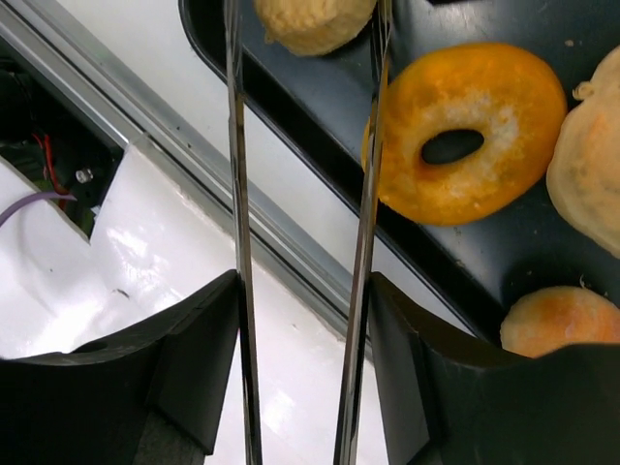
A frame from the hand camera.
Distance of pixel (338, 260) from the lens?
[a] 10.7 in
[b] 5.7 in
[a]
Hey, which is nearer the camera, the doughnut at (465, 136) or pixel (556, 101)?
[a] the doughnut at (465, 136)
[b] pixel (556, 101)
[b]
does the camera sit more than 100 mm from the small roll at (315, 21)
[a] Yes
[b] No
[a]
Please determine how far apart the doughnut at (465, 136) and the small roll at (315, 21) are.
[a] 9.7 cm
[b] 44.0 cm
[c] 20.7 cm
[a]
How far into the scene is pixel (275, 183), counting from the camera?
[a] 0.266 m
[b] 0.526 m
[a]
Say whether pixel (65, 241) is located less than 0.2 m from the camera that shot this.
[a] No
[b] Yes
[a]
